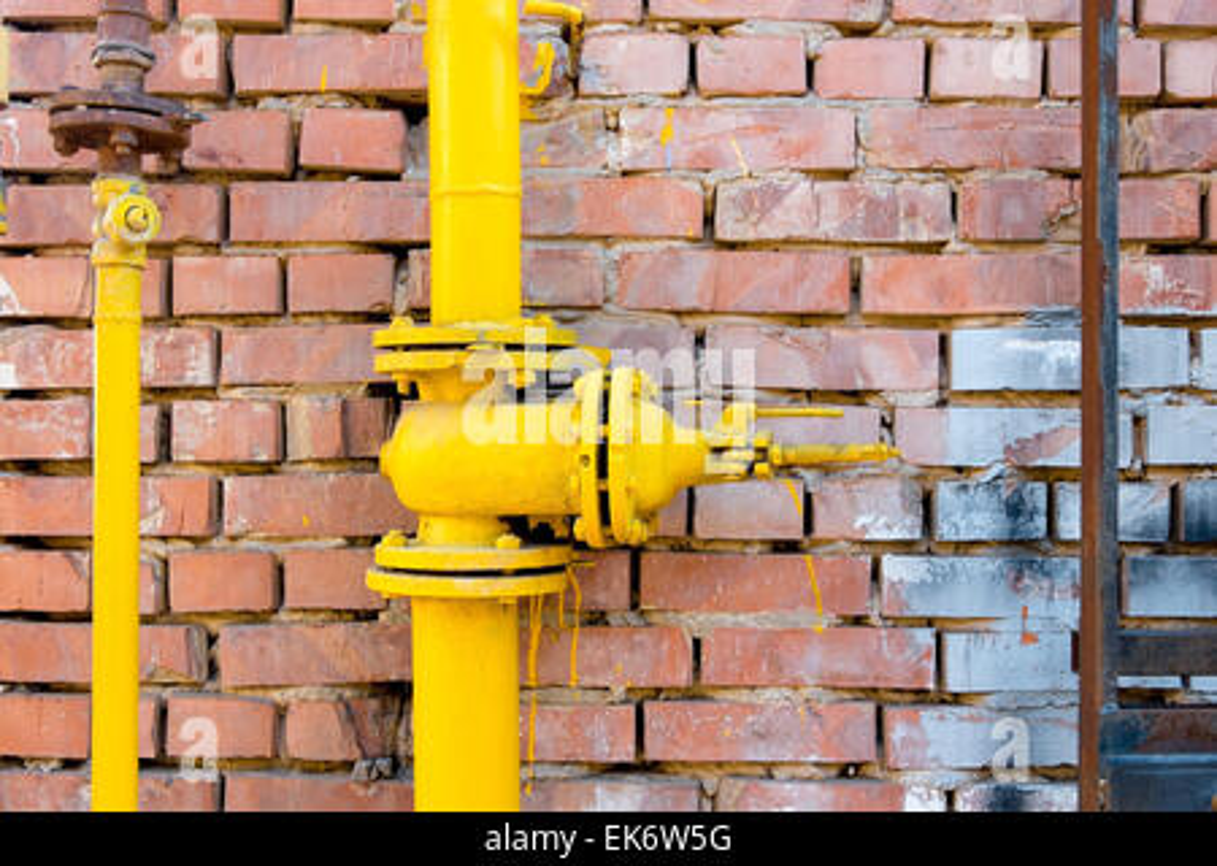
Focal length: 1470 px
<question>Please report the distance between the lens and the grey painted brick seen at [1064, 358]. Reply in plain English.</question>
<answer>Estimated at 5.2 ft.</answer>
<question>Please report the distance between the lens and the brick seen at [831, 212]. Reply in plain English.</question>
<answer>Estimated at 5.2 ft.</answer>
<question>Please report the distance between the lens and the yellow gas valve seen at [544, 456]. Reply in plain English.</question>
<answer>Estimated at 4.6 ft.</answer>
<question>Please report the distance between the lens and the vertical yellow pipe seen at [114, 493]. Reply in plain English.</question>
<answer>Estimated at 4.7 ft.</answer>
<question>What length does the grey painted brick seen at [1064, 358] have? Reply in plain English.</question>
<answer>Roughly 0.8 ft.</answer>
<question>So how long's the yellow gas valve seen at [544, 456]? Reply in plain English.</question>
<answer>Approximately 1.6 ft.</answer>
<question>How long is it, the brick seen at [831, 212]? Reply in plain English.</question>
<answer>0.8 ft end to end.</answer>
